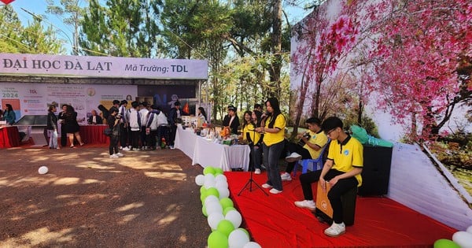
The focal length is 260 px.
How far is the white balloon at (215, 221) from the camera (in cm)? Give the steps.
Edges: (222, 213), (210, 228)
Real span ≈ 19.2 cm
Span in the image = √((222 - 210)² + (228 - 213)²) = 19 px
Distance from the camera = focal length × real span / span in the image = 260 × 19.2 / 19 = 262.7 cm
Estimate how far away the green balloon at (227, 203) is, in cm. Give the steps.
Edges: (220, 204), (232, 201)
Real span ≈ 14.2 cm
Span in the image = √((232 - 220)² + (204 - 201)²) = 12 px
Distance from the camera = focal length × real span / span in the image = 260 × 14.2 / 12 = 307.7 cm
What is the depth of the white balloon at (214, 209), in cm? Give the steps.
Edges: (205, 211), (221, 206)
Real span ≈ 18.3 cm
Span in the image = √((221 - 205)² + (211 - 206)²) = 17 px
Distance from the camera = focal length × real span / span in the image = 260 × 18.3 / 17 = 279.9 cm
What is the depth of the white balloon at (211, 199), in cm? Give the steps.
Edges: (202, 203), (218, 198)
Real span ≈ 19.2 cm
Span in the image = √((218 - 202)² + (203 - 198)²) = 17 px
Distance from the camera = focal length × real span / span in the image = 260 × 19.2 / 17 = 293.6 cm
